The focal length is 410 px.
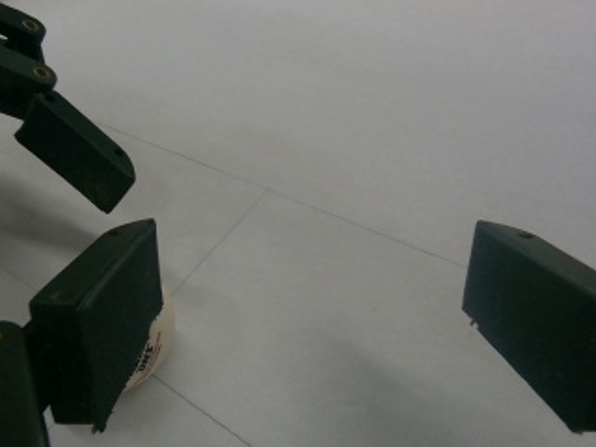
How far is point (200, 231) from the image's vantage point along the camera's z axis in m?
0.17

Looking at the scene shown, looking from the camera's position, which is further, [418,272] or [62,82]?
[62,82]

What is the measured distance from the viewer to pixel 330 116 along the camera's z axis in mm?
228

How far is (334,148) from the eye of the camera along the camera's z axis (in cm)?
20.9

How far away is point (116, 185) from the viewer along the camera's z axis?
5.62 inches

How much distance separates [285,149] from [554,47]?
0.21 meters

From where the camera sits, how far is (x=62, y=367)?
0.06 meters

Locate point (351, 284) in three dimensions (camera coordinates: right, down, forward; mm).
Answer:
(20, 23, 153)

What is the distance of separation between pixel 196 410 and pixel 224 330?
2.8 centimetres

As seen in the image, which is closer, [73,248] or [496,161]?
[73,248]

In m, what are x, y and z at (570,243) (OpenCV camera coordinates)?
(0.108, 0.008, 0.166)

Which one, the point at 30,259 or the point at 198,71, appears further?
the point at 198,71

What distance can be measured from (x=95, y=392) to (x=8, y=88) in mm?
111

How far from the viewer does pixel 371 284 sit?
0.503 ft

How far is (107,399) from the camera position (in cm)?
6.7

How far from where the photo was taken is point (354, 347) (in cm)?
13.7

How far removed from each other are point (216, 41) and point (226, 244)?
0.20 meters

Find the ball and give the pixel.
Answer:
(162,336)
